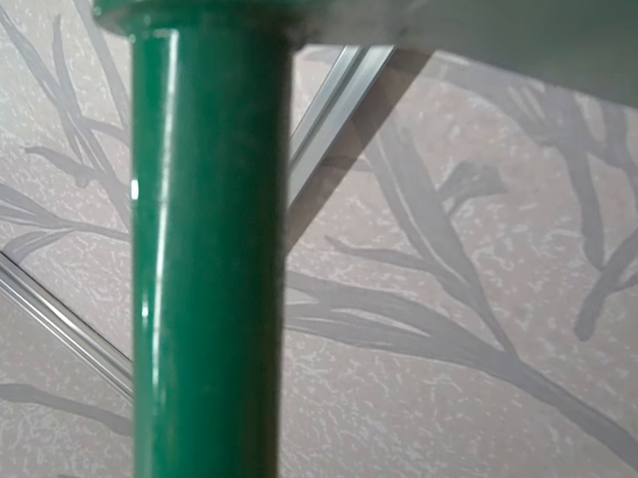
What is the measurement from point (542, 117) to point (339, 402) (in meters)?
0.357

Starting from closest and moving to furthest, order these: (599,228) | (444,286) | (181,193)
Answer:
(181,193) < (599,228) < (444,286)

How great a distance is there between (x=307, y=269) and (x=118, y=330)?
12.74 inches

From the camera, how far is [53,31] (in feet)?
1.618

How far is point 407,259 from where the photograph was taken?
19.69 inches

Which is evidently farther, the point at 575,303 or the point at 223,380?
the point at 575,303

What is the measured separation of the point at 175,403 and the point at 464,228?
16.54 inches

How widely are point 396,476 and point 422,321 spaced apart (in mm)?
218

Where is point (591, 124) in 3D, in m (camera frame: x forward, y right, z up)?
(0.401, 0.173, 0.072)

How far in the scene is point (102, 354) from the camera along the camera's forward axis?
716mm

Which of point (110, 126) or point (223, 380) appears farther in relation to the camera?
point (110, 126)

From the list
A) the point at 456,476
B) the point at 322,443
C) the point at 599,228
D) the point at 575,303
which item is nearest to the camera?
the point at 599,228

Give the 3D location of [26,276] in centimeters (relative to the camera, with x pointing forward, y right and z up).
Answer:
(71.3, -43.4, -5.3)

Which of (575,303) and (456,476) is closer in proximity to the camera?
(575,303)

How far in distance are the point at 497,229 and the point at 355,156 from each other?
12.2cm

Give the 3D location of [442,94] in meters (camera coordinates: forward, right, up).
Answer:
(0.418, 0.085, 0.100)

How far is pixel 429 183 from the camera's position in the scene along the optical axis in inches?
18.04

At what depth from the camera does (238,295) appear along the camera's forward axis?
70 millimetres

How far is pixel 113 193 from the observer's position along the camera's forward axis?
0.579m

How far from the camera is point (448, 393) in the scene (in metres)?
0.562

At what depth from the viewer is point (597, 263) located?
449 mm

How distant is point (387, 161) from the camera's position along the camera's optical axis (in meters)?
0.458

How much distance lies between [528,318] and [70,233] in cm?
51.4
